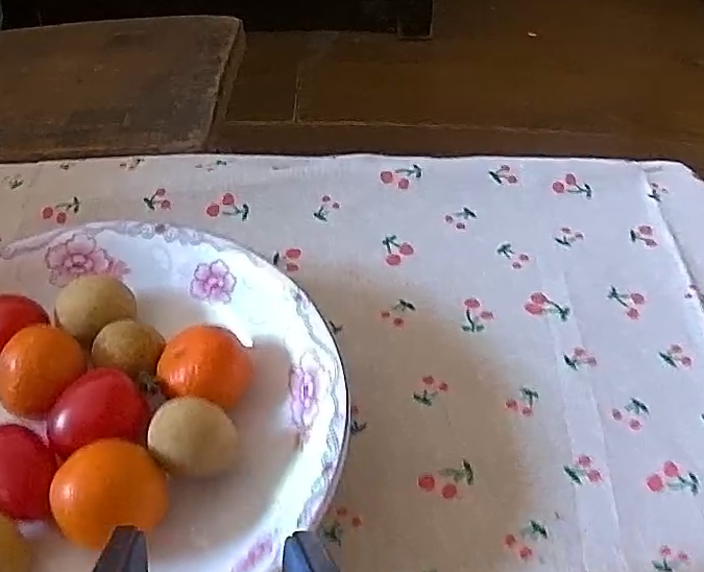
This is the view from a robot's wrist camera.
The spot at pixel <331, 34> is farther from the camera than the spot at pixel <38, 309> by 69.5 centimeters.
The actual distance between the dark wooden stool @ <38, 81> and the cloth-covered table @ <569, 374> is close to 35.2 centimeters.
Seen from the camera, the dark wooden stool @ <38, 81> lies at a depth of 44.1 centimeters.
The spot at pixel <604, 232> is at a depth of 34.1 centimeters.
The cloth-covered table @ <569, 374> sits 28.6 centimeters from the camera.
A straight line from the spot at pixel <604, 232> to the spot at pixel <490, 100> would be 57.5 centimeters long.
